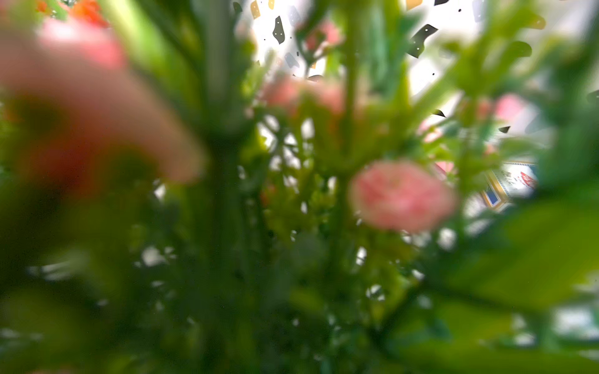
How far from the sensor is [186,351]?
72 millimetres

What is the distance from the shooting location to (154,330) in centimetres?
6.7

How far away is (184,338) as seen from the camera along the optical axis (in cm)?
8.4

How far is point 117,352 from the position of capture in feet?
0.195

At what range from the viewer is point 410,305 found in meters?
0.067

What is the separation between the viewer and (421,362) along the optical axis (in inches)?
3.24

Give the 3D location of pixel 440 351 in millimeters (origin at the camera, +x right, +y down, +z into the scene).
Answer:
(49, 50, 70)

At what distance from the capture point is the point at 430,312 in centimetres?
6.3

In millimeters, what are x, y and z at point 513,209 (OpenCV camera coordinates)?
(58, 4, 56)

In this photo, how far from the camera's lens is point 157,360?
6.8 centimetres

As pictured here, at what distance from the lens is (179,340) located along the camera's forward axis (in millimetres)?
81
